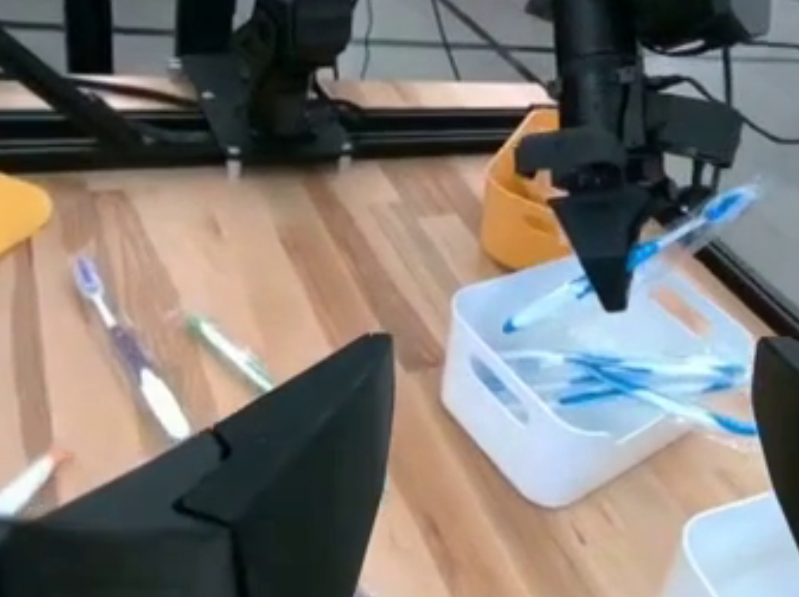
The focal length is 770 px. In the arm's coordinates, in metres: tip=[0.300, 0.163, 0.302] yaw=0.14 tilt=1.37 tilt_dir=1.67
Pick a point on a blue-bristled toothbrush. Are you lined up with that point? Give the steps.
Blue-bristled toothbrush: at (152, 387)
Spot straight below the gripper: below the picture
Offset right in the picture ≈ -0.164 m
Offset up in the picture ≈ 0.267 m
Picture right, in the arm's axes = (cos(yaw), sin(yaw)) = (cos(0.14), sin(0.14)) = (0.990, 0.140)
Picture up, in the arm's axes = (-sin(yaw), cos(yaw)) = (-0.140, 0.990)
Move = offset right * picture right + offset up * picture up = -0.164 * (0.990, 0.140) + 0.267 * (-0.140, 0.990) = (-0.200, 0.241) m
New position = tip + move = (0.300, 0.163) + (-0.200, 0.241) = (0.100, 0.404) m
Distance to move = sqrt((-0.200)^2 + 0.241^2) = 0.313 m
Lined up (within 0.02 m)? 0.313 >= 0.02, so no
